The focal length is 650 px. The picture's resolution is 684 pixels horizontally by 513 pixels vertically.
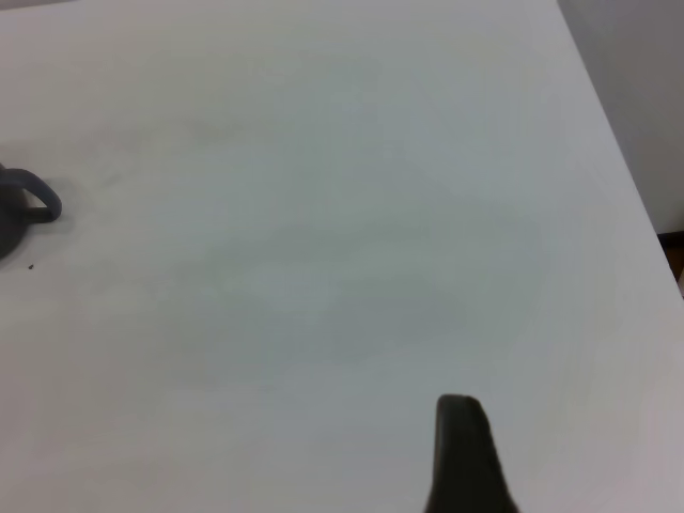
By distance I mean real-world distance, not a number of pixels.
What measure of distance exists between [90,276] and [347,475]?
263 mm

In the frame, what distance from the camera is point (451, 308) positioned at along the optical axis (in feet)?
1.698

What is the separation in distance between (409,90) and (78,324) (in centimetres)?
36.8

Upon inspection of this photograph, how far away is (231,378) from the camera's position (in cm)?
49.0

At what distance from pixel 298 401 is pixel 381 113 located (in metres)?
0.288

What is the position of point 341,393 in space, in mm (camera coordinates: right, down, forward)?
(4, 98, 484)

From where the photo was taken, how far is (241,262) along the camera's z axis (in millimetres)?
540

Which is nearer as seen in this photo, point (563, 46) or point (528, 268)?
point (528, 268)

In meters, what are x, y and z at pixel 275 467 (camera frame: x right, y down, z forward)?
(-0.043, 0.144, 0.458)

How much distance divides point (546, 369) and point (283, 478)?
8.28 inches

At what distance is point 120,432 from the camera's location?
47.2 cm

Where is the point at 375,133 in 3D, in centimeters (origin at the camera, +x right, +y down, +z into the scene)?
(3.7, -12.1, 60.7)

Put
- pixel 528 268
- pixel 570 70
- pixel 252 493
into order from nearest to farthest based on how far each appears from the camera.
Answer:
pixel 252 493 < pixel 528 268 < pixel 570 70

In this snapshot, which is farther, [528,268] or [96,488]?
[528,268]

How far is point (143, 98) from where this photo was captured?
630 mm

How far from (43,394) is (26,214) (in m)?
0.163

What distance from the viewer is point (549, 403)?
47.9 cm

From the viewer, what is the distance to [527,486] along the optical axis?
1.476 ft

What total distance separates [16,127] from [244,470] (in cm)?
39.1

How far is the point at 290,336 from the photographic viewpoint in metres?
0.507

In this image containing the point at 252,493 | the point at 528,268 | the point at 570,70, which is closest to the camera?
the point at 252,493

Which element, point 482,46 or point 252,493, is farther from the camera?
point 482,46

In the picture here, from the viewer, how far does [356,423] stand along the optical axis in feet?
1.551
